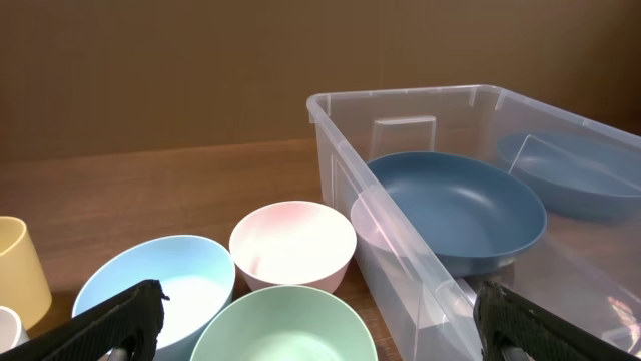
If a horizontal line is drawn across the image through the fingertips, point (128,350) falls below it.
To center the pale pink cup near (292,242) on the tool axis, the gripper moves 3 cm to the left and 15 cm down.
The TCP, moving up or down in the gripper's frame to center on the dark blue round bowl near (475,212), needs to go 12 cm down.
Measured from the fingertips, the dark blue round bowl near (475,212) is 33 cm away.
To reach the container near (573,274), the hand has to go right.
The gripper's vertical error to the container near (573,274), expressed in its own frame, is 16 cm down.
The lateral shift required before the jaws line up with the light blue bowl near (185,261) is 13 cm to the left.
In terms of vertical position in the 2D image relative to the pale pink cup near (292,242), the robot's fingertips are further down.
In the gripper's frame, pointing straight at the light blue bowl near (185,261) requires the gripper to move down.
